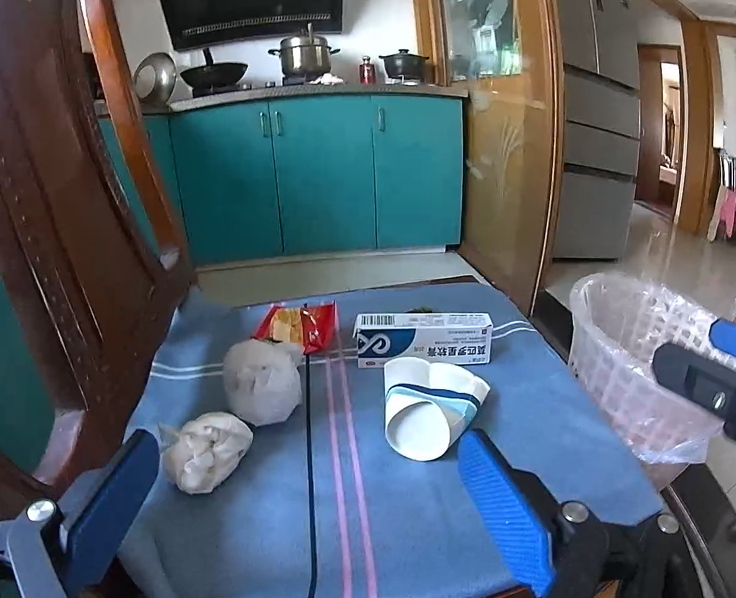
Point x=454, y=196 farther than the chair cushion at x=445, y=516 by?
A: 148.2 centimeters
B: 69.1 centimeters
A
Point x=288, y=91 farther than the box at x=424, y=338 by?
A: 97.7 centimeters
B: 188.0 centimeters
A
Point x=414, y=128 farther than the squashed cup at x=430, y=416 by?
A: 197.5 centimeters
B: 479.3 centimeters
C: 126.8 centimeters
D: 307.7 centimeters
C
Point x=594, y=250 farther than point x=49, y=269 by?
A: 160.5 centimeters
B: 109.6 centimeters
A
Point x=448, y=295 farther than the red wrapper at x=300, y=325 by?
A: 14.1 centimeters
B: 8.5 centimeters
B
